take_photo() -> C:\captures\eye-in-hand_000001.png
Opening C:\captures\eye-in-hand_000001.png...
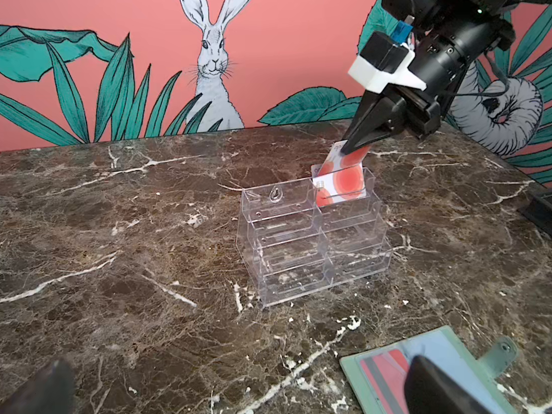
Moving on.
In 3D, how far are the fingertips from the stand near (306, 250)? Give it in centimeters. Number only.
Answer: 42.2
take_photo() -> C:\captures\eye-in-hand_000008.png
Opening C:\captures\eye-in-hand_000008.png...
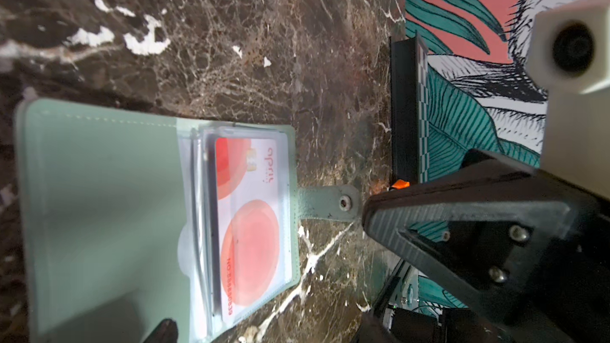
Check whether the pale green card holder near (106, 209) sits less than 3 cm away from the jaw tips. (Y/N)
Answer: N
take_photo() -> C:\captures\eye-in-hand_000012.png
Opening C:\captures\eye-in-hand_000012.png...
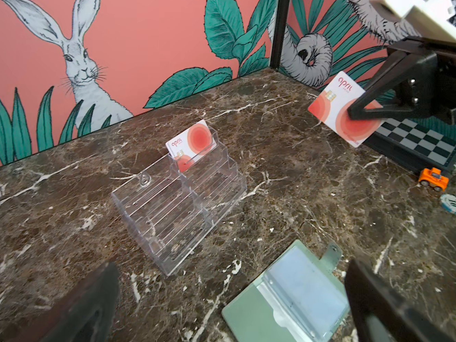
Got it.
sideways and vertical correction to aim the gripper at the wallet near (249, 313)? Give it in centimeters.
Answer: 2.8 right, 23.4 down
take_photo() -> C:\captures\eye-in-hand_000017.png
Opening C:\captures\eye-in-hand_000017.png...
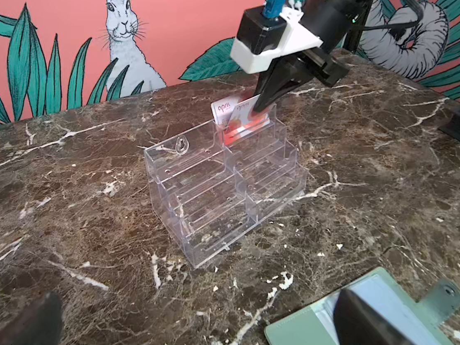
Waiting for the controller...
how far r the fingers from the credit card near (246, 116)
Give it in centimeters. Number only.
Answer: 30.3
